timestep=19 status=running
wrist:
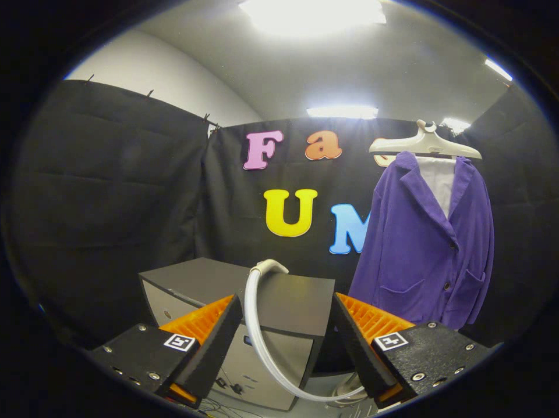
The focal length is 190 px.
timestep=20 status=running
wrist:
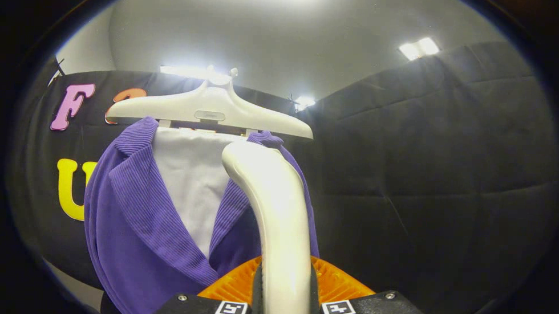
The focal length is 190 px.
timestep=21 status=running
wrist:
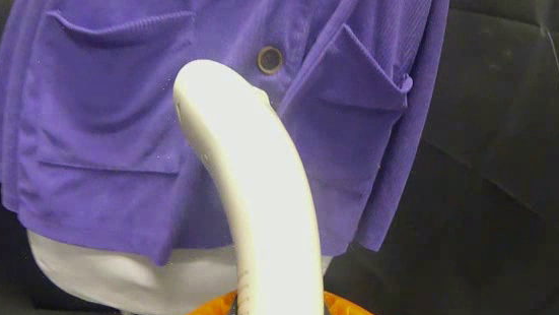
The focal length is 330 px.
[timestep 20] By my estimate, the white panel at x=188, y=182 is twenty-two centimetres from the camera.
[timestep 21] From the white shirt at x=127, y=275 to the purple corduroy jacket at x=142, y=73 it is twenty centimetres.
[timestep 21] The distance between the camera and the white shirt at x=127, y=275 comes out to twenty-six centimetres.
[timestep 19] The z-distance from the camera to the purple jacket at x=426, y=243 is thirty-three centimetres.
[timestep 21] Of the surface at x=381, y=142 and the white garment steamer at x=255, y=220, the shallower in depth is the white garment steamer at x=255, y=220.
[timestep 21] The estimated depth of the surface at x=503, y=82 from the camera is fifty-three centimetres.
